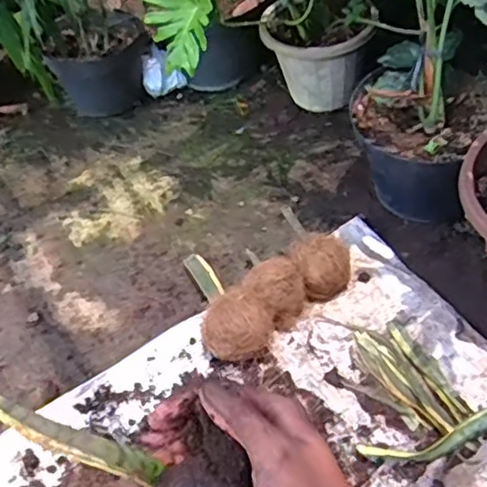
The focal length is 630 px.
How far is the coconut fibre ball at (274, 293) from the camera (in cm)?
100.3
